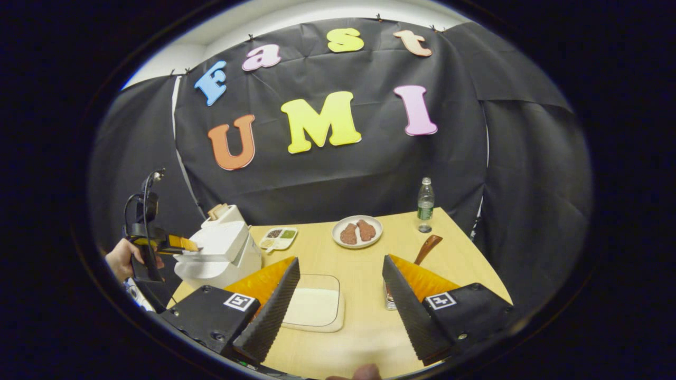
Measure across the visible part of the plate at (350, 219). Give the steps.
True size ≈ 20.9 cm
Opposite edges: (331, 231), (382, 231)
Apparent size = 382 − 331 = 51 px
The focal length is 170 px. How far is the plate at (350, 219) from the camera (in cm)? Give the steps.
Distance from the camera = focal length × true size ÷ apparent size = 170 × 20.9 ÷ 51 = 69.7 cm
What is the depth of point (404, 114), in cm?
71.8
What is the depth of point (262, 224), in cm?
92.8
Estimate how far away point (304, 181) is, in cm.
85.3
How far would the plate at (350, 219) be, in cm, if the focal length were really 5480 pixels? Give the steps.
Distance from the camera = focal length × true size ÷ apparent size = 5480 × 20.9 ÷ 51 = 2245.7 cm
